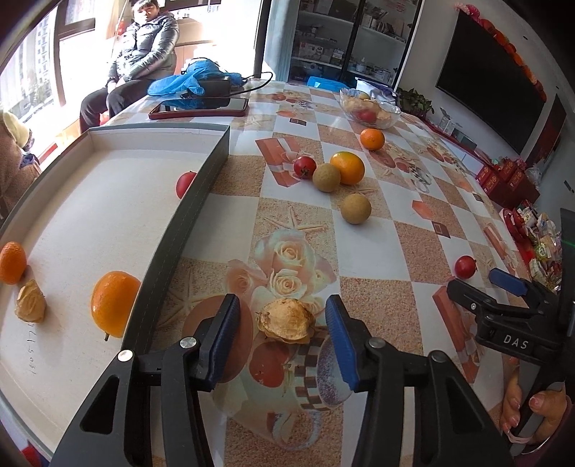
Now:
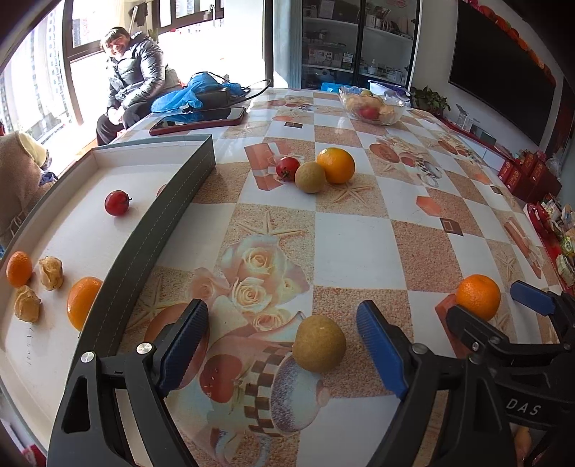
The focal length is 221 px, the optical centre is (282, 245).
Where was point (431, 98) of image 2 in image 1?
[415, 100]
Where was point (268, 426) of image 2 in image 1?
[317, 402]
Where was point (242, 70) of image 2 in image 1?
[232, 57]
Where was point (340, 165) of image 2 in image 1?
[353, 169]
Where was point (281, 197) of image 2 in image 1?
[300, 193]
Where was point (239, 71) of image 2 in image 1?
[228, 58]
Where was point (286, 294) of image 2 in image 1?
[319, 284]
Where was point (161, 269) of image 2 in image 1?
[190, 261]
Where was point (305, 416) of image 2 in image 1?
[345, 389]
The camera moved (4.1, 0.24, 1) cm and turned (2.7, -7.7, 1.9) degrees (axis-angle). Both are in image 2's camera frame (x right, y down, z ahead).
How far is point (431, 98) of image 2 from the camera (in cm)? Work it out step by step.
In image 1: (415, 100)
Lens distortion: too large to triangulate
Estimated depth ~ 132.5 cm
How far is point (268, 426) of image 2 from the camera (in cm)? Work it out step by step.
In image 1: (317, 402)
Lens distortion: too large to triangulate
Estimated depth ~ 7.9 cm
